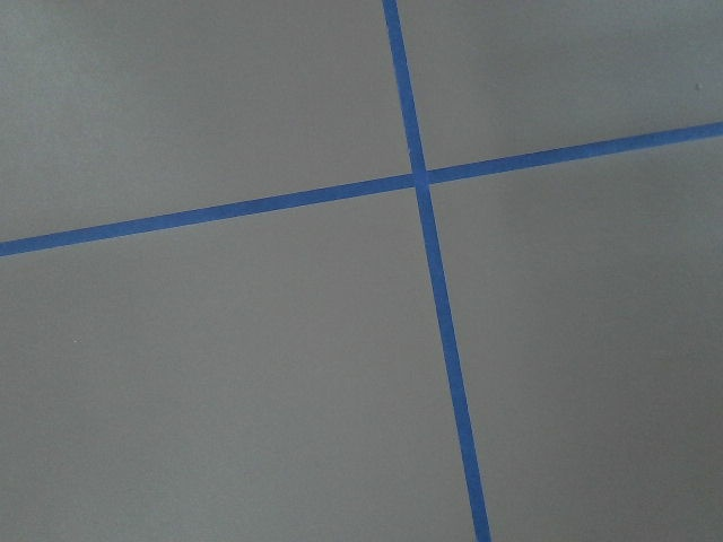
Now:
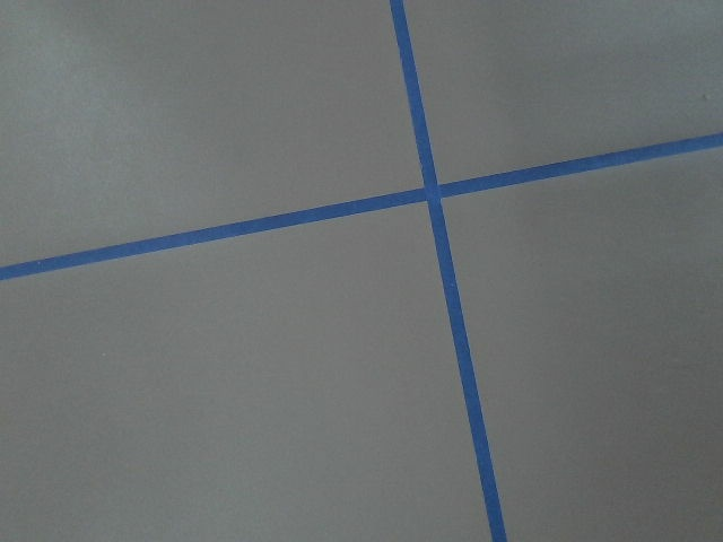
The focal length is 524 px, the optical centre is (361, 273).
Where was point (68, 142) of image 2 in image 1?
[146, 63]
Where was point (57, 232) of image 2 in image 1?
[141, 153]
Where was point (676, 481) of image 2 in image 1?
out of view
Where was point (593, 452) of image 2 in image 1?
[655, 383]
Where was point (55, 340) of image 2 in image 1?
[146, 255]
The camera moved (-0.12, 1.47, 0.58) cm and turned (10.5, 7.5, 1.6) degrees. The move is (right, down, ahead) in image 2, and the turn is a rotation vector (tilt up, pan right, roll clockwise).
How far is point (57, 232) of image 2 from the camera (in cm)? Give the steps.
In image 1: (141, 153)
Lens distortion: small
Without the rotation = (141, 153) rotated by (-10.5, -7.5, -1.6) degrees = (60, 254)
Parallax in y = 254 − 232 = 22 px
Pixels from centre = 254 − 273 = -19 px
Depth = (focal length × move down − pixels from centre × move ahead) / parallax = (524 × 1.47 − (-19) × 0.58) / 22 = (770.28 − (-11.02)) / 22 = 781.3 / 22 = 35.5 cm
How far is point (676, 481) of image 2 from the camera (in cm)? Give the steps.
In image 1: out of view, so can't triangulate
Depth by eye ≈ 36.2 cm
